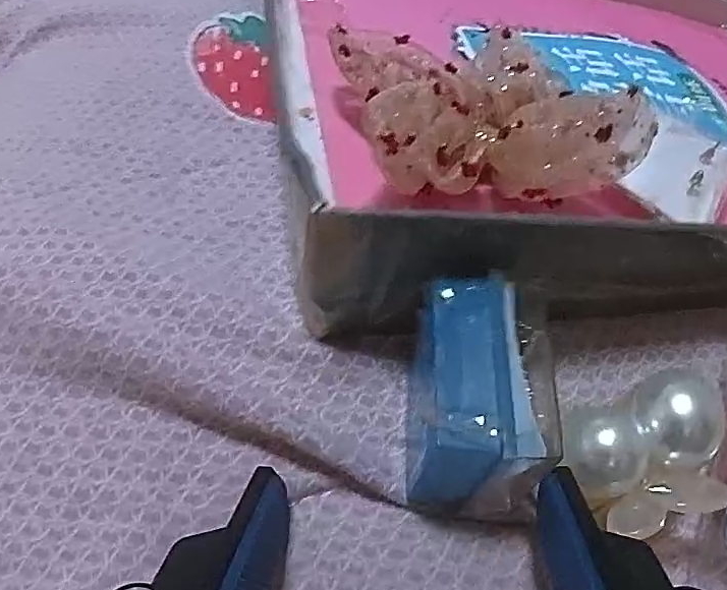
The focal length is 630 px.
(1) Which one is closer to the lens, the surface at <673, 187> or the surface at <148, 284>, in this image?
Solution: surface at <148, 284>
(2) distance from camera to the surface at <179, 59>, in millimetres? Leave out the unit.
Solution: 216
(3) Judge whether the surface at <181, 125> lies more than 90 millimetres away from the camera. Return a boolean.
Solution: True
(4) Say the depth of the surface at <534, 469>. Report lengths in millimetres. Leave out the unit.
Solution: 109
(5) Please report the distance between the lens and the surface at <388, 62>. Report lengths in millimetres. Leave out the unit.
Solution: 182
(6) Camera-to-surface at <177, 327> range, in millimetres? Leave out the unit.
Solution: 141
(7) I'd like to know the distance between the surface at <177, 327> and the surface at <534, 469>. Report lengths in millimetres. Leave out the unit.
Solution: 85
